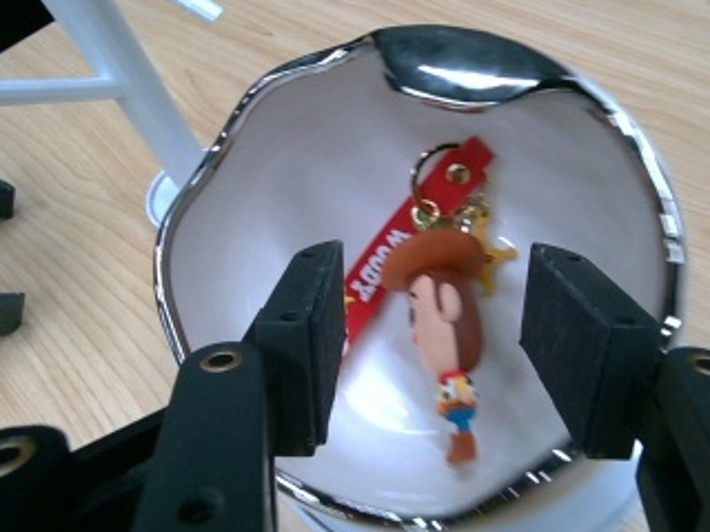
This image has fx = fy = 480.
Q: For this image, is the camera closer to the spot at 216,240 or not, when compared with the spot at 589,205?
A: no
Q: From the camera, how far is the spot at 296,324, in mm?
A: around 75 mm
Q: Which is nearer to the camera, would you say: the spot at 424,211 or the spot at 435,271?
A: the spot at 435,271
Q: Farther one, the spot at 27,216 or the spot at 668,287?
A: the spot at 27,216
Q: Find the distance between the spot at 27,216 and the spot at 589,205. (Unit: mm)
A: around 295 mm
